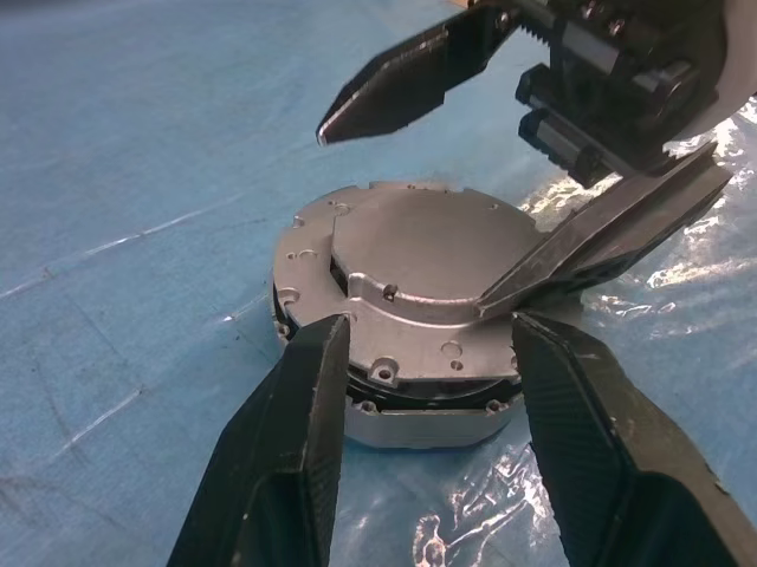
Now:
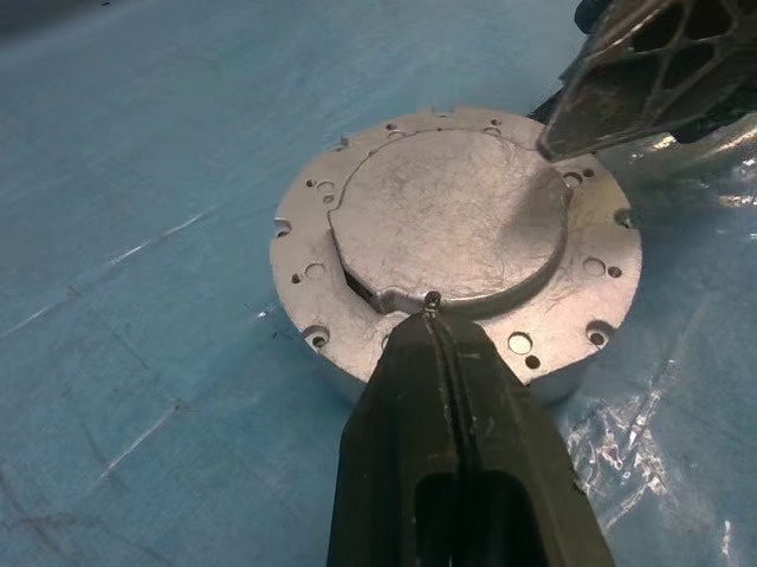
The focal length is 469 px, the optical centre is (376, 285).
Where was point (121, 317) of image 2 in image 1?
[95, 304]
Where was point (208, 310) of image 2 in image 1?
[179, 308]
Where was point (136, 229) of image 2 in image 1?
[117, 224]
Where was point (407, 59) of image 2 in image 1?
hidden
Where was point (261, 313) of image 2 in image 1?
[228, 317]
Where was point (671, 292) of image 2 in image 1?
hidden
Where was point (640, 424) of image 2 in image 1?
hidden
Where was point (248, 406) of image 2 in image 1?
[208, 398]
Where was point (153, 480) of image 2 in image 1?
[113, 454]
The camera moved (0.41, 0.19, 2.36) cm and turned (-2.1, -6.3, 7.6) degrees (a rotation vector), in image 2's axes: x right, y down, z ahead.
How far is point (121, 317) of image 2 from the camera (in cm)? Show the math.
In image 1: (95, 304)
Lens distortion: small
With the camera's turn undone = (95, 304) rotated by (2.1, 6.3, -7.6) degrees = (165, 318)
Disparity in x = 165 - 121 = 44 px
Pixels from centre = 165 - 376 = -211 px
Depth = (focal length × move right - pixels from centre × move ahead) / disparity = (469 × 0.41 - (-211) × 2.36) / 44 = (192.29 - (-497.96)) / 44 = 690.25 / 44 = 15.7 cm
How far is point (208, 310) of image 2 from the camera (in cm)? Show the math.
In image 1: (179, 308)
Lens distortion: small
With the camera's turn undone = (179, 308) rotated by (2.1, 6.3, -7.6) degrees = (241, 312)
Disparity in x = 241 - 208 = 33 px
Pixels from centre = 241 - 376 = -135 px
Depth = (focal length × move right - pixels from centre × move ahead) / disparity = (469 × 0.41 - (-135) × 2.36) / 33 = (192.29 - (-318.6)) / 33 = 510.89 / 33 = 15.5 cm
